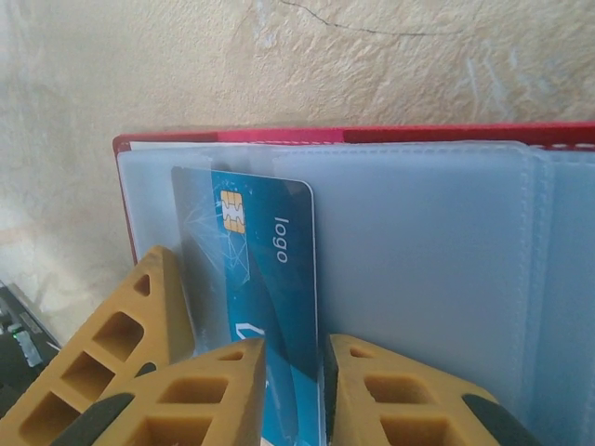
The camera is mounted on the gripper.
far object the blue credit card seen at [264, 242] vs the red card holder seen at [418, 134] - The blue credit card
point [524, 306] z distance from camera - 6.1 cm
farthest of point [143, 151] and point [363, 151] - Point [143, 151]
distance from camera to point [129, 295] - 10.4 cm
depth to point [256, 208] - 9.0 cm
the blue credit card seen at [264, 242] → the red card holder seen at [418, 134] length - 4.4 cm
